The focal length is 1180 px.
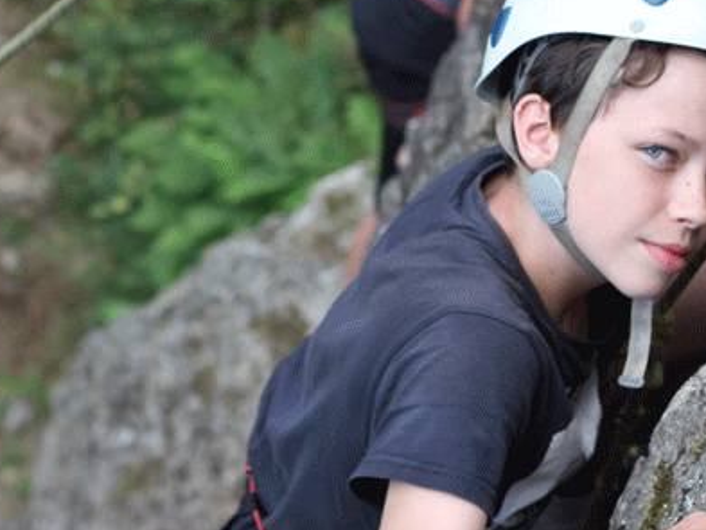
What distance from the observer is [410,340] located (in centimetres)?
187

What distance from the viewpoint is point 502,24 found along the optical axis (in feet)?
7.30

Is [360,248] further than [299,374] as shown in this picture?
Yes

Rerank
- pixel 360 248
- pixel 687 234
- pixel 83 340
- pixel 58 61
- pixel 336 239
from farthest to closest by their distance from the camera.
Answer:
pixel 58 61
pixel 83 340
pixel 336 239
pixel 360 248
pixel 687 234

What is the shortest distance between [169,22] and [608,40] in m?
6.79

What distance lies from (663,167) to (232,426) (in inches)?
137

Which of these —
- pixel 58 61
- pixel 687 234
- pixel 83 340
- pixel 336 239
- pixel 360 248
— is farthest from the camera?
pixel 58 61

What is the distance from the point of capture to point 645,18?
1.96m

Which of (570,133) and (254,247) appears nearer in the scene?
(570,133)

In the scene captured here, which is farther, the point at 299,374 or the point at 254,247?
the point at 254,247

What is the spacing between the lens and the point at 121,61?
8.50m

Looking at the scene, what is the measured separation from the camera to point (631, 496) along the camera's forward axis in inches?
87.0

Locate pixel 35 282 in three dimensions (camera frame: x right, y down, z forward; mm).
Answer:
(-2197, 123, 8080)

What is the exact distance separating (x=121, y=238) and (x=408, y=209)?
18.9ft

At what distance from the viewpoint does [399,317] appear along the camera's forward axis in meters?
1.93

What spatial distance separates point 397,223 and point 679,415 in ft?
2.12

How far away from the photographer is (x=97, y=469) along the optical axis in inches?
223

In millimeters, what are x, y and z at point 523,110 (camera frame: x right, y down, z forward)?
(301, -274, 2084)

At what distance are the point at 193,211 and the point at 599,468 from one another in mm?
5002

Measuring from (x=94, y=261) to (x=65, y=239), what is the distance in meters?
0.34

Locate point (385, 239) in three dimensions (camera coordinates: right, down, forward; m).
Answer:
(0.06, -0.05, 2.36)

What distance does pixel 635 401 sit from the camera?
2440mm

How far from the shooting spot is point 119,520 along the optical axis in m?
5.40
